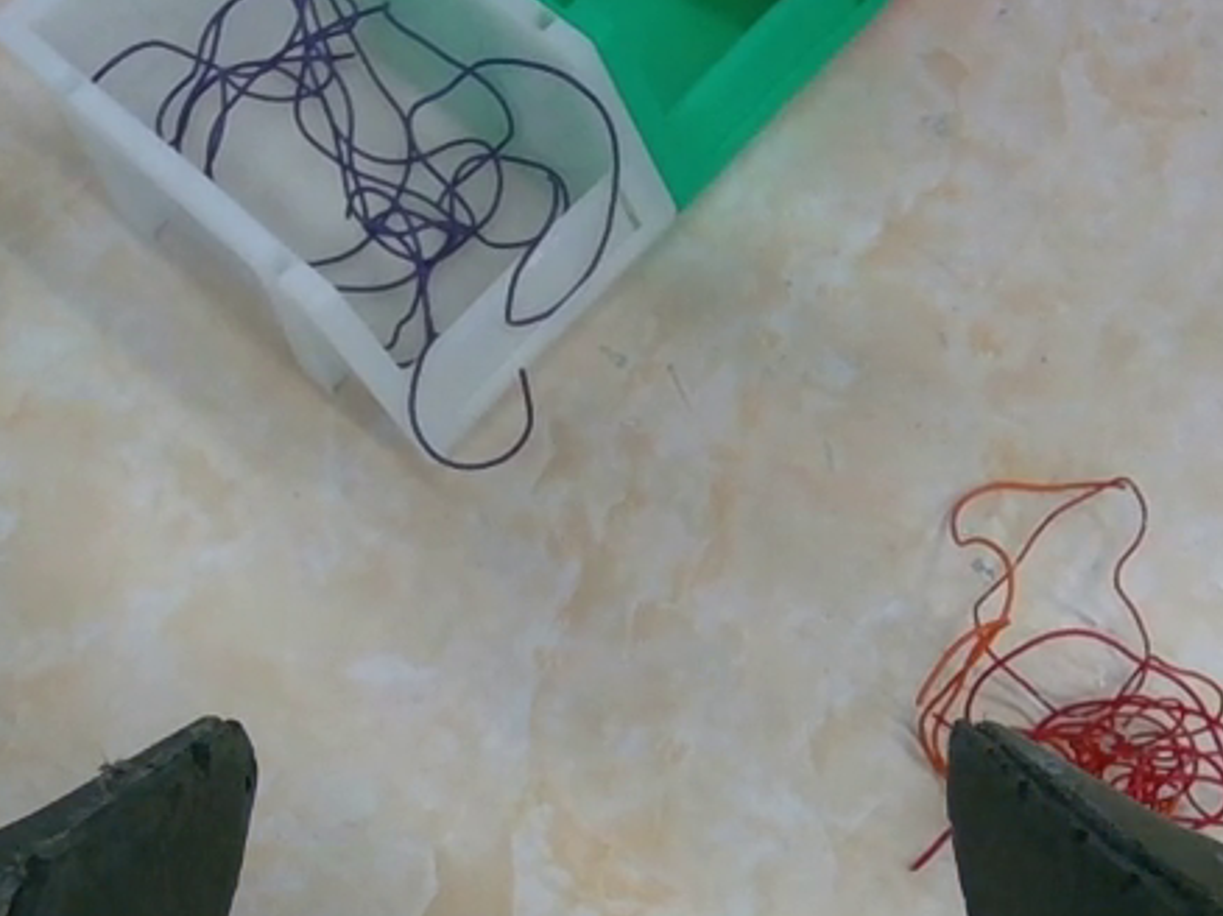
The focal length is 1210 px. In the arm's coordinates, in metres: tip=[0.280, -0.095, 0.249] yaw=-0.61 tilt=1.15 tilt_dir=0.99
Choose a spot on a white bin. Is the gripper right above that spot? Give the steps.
White bin: pixel (54, 20)
Spot straight below the gripper: (633, 870)
Error right in the picture ≈ -0.175 m
Error up in the picture ≈ 0.246 m
Picture right, in the arm's axes = (cos(yaw), sin(yaw)) = (cos(-0.61), sin(-0.61)) = (0.820, -0.573)
Picture up, in the arm's axes = (-sin(yaw), cos(yaw)) = (0.573, 0.820)
Move = error right * picture right + error up * picture up = -0.175 * (0.820, -0.573) + 0.246 * (0.573, 0.820) = (-0.003, 0.302) m
New position = tip + move = (0.280, -0.095) + (-0.003, 0.302) = (0.277, 0.207) m
Distance to move = sqrt((-0.003)^2 + 0.302^2) = 0.302 m
Lined up (within 0.02 m)? 0.302 >= 0.02, so no
